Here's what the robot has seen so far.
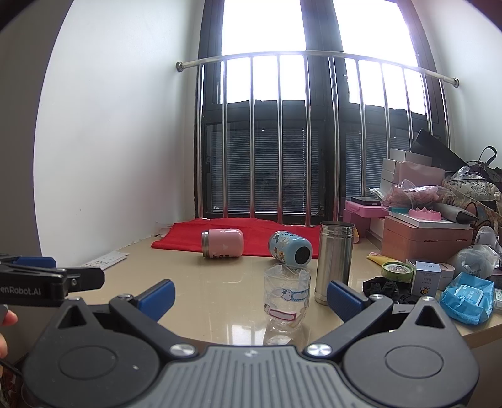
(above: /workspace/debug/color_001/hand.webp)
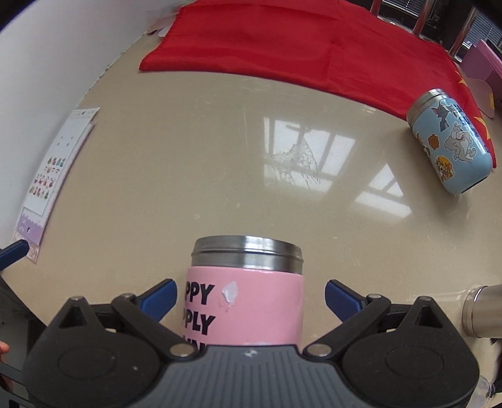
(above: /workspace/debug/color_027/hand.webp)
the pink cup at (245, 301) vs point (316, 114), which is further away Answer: Point (316, 114) is further away.
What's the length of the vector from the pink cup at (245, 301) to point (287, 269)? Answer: Looks like 25 millimeters.
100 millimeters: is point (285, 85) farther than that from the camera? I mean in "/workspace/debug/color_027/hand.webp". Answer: Yes
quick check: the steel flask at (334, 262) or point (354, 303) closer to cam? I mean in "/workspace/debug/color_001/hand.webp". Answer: Point (354, 303), it seems.
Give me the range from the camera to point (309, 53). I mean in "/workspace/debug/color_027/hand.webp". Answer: 276 millimeters from the camera.
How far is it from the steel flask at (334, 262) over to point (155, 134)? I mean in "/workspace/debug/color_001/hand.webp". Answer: Approximately 886 millimeters.
